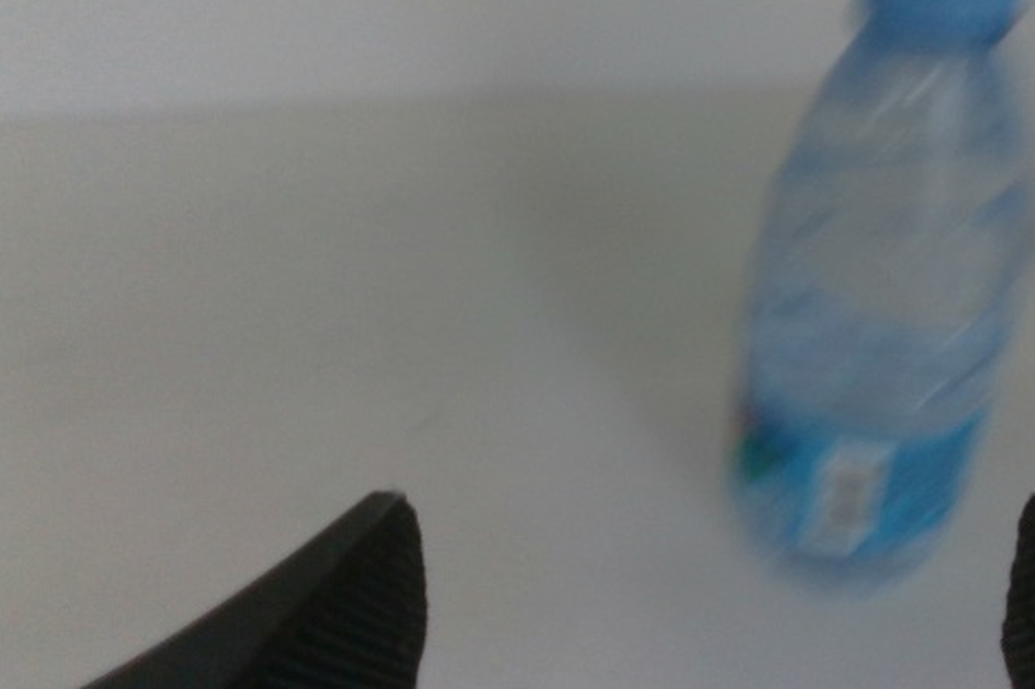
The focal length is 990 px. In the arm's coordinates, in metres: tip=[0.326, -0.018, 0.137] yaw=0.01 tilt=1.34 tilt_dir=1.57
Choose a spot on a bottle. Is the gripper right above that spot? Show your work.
Bottle: at (821, 480)
Going straight down, the gripper lands: below the image
Gap right in the image ≈ 0.035 m
Gap up in the image ≈ 0.102 m
Image right, in the arm's axes = (cos(yaw), sin(yaw)) = (cos(0.01), sin(0.01)) = (1.000, 0.010)
Image up, in the arm's axes = (-sin(yaw), cos(yaw)) = (-0.010, 1.000)
Move = gap right × image right + gap up × image up = 0.035 × (1.000, 0.010) + 0.102 × (-0.010, 1.000) = (0.034, 0.102) m
New position = tip + move = (0.326, -0.018) + (0.034, 0.102) = (0.360, 0.084) m
Distance to move = √(0.034² + 0.102²) = 0.108 m
Lined up (within 0.02 m)? 0.108 ≥ 0.02, so no
